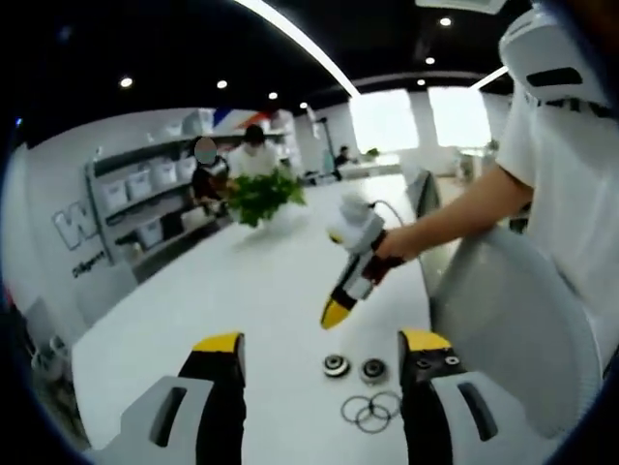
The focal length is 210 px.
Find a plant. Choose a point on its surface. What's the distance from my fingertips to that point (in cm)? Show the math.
Where the fingertips would meet: at (322, 334), depth ~ 11.6 cm
Plant: at (258, 196), depth ~ 82.3 cm
Ahead = object depth - fingertip depth = 82.3 - 11.6 = 70.7 cm
Right of the fingertips ~ -24.4 cm
Down from the fingertips ~ -23.4 cm
Total distance = sqrt(ahead**2 + right**2 + down**2) = sqrt(70.7**2 + (-24.4)**2 + (-23.4)**2) = 78.4 cm
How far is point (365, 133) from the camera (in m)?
4.535
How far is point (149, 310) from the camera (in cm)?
52.6
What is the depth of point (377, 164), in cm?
315.7
